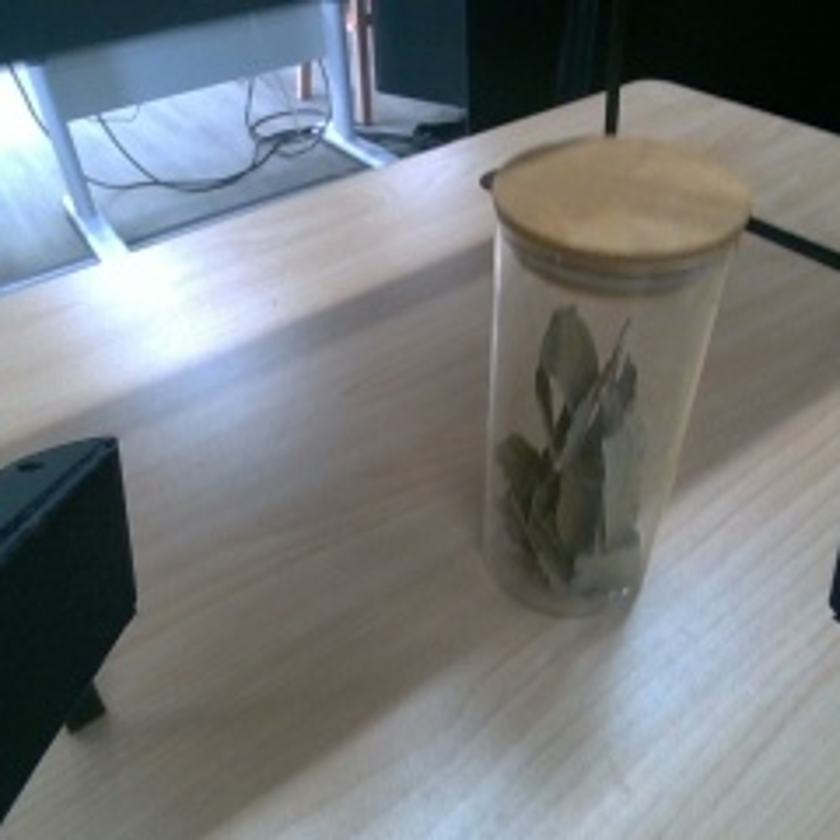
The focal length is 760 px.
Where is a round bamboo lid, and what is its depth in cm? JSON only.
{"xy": [624, 201], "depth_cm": 19.5}
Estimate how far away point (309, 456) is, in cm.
34.7
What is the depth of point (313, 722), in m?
0.254
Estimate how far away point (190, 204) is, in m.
1.921
